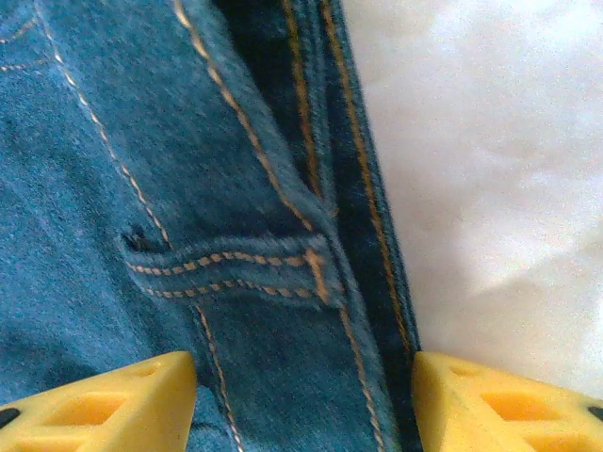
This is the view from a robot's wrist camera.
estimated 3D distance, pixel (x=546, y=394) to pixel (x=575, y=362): 0.6 inches.
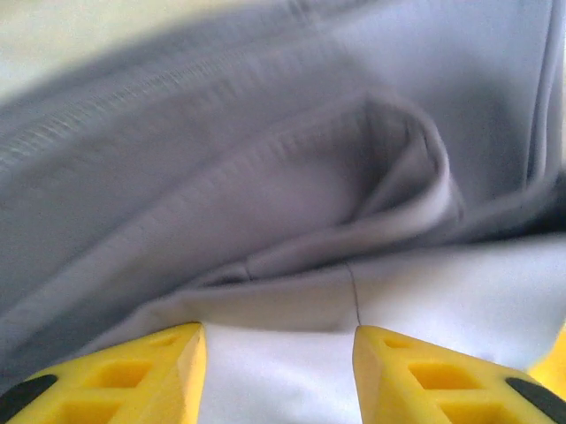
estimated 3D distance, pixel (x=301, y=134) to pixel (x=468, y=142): 3.0 inches.
